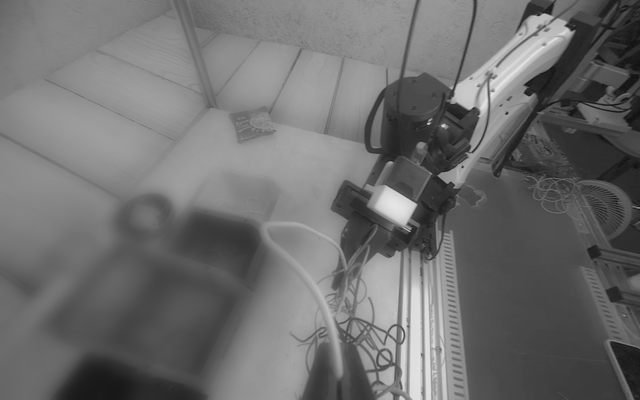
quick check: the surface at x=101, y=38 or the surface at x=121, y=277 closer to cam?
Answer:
surface at x=121, y=277
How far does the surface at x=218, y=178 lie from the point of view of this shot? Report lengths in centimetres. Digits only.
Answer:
58.8
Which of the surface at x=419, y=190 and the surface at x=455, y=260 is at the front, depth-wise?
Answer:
surface at x=419, y=190
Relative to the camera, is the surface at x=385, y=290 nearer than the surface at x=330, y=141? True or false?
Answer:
true
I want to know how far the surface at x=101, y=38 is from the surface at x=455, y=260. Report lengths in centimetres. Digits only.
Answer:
92.6
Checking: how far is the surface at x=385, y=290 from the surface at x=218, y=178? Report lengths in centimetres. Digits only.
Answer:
46.3
